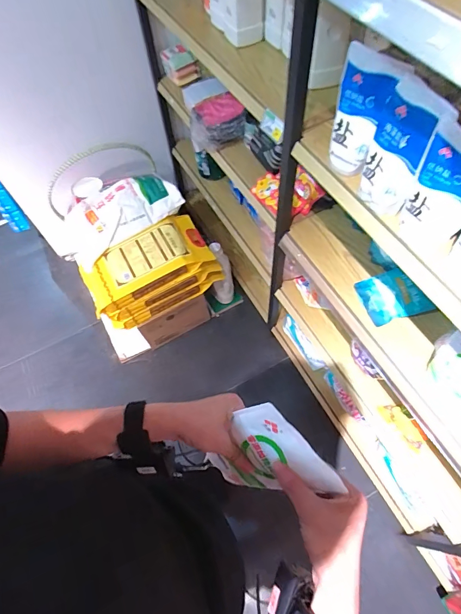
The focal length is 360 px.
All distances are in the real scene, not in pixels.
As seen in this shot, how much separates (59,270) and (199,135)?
1.109 m

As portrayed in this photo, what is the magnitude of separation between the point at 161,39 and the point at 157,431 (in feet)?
4.450

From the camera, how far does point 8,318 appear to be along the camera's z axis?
177.9 cm

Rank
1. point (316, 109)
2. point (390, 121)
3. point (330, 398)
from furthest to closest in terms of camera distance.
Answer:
point (330, 398) > point (316, 109) > point (390, 121)

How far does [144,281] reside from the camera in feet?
4.106

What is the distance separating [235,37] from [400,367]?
91.1 cm

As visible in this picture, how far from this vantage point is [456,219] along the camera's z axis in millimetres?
539

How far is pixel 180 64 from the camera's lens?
4.313 feet

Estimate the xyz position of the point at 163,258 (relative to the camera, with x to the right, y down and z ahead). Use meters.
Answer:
(-0.241, -0.174, 1.305)

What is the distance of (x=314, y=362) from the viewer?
1.406 m

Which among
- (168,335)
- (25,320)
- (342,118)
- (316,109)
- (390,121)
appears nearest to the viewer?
(390,121)

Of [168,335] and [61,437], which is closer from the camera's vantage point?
[61,437]

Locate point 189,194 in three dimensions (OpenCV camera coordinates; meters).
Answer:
(-0.216, -0.595, 1.920)

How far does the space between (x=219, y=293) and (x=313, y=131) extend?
964 mm

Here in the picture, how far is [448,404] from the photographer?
2.684ft

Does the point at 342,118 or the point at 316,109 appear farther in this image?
the point at 316,109

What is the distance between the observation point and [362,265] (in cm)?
96.2

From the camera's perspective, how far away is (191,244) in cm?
139.7

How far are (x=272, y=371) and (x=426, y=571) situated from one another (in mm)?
839

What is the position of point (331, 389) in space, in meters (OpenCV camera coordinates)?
(0.376, 0.307, 1.349)

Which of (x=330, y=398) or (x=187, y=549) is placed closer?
(x=187, y=549)

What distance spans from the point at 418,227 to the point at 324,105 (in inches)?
15.39

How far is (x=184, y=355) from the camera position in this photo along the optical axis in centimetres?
167.1
